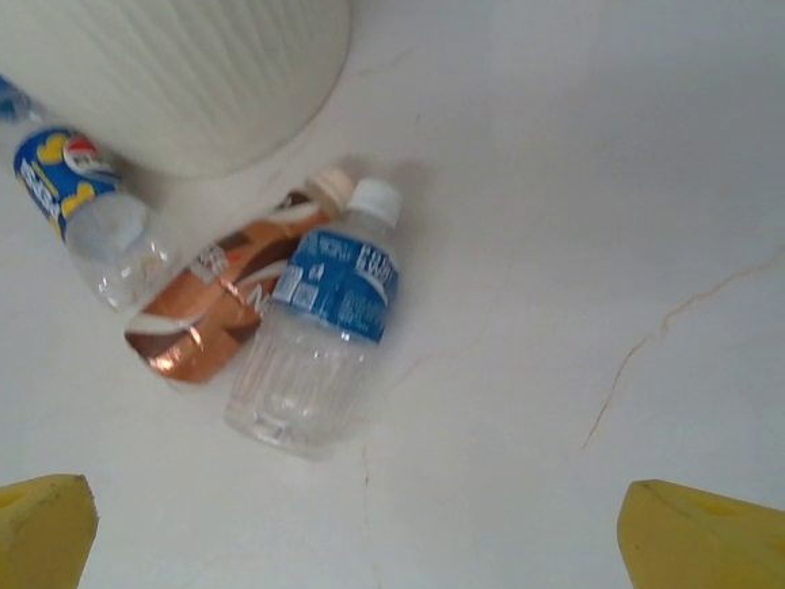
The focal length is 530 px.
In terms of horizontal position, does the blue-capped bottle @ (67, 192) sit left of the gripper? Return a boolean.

true

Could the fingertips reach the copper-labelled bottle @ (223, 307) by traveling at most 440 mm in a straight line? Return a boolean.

true

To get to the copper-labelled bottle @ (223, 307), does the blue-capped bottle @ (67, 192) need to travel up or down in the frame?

down

